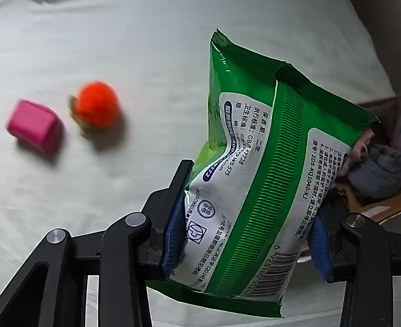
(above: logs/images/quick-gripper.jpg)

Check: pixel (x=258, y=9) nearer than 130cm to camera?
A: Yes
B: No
A

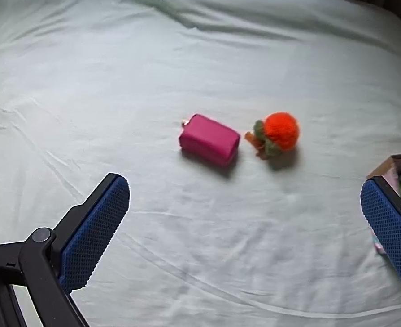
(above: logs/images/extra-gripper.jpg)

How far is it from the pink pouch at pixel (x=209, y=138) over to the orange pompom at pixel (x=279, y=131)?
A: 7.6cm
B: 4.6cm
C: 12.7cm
C

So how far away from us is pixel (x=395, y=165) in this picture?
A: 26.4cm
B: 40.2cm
B

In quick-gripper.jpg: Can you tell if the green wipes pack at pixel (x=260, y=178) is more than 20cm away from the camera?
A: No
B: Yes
A

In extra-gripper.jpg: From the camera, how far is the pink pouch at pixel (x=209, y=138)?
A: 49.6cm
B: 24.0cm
A

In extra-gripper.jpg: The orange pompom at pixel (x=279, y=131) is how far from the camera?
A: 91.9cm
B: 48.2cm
B

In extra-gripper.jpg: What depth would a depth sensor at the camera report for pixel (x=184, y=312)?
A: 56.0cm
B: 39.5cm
B

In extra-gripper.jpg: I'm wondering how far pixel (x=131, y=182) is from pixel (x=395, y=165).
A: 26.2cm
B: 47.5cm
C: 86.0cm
B

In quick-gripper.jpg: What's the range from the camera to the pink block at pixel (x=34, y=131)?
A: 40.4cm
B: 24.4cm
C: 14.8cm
A

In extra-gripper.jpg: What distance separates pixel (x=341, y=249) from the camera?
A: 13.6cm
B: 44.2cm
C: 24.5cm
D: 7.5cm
B

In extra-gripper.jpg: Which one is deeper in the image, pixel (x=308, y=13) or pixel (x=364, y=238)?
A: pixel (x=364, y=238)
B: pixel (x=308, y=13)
B

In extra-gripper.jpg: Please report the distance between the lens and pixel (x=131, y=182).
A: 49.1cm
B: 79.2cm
A

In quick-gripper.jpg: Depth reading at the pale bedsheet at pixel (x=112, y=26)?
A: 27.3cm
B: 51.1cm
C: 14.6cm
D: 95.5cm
B

